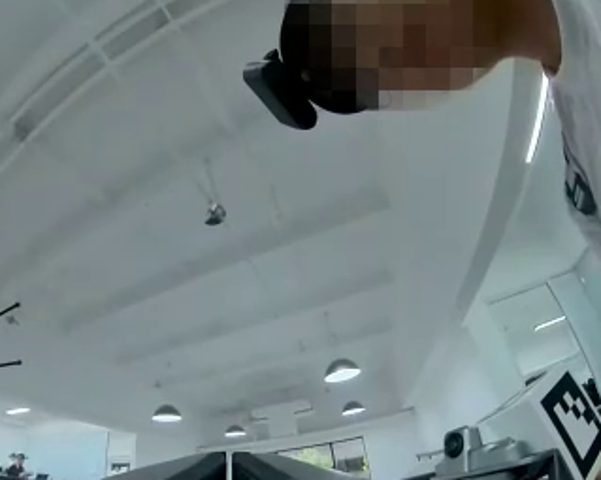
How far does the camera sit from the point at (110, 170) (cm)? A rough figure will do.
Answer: 155 centimeters
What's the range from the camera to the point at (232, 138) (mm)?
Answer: 1678 millimeters
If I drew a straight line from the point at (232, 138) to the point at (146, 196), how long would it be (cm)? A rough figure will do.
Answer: 67 centimeters
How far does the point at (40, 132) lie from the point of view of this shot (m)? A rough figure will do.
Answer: 1.25 meters
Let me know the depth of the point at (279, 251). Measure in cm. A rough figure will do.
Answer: 223 centimeters
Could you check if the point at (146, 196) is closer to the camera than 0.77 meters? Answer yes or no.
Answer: No
